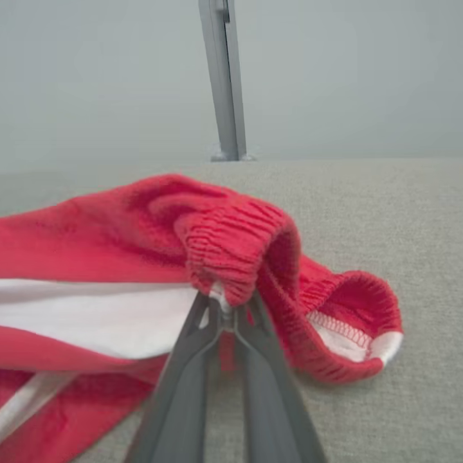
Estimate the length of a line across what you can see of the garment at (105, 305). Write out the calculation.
Actual size ≈ 10.7 cm
Endpoints: (100, 192), (111, 426)
Size in pixels = √((111 - 100)² + (426 - 192)²) = 234 px
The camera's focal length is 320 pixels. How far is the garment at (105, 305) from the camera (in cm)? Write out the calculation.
Depth = focal length · actual size / size in pixels = 320 · 10.7 / 234 = 14.6 cm
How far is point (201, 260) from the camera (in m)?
0.097
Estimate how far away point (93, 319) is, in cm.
13.3
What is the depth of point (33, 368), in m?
0.124
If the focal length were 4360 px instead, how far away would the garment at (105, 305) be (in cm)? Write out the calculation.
Depth = focal length · actual size / size in pixels = 4360 · 10.7 / 234 = 199.4 cm
